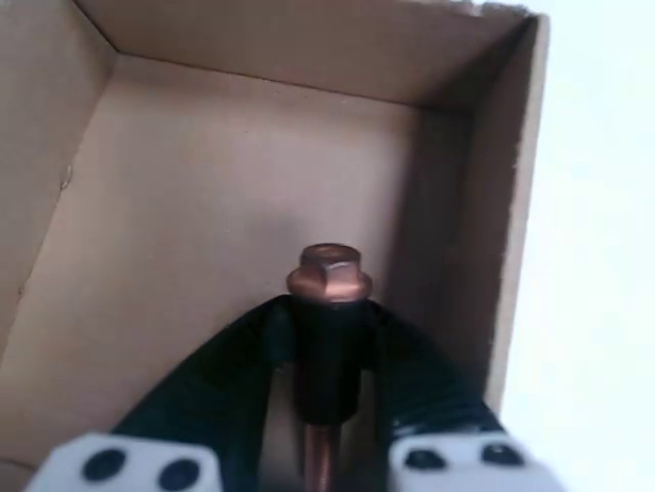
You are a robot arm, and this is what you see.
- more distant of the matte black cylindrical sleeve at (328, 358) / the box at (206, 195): box
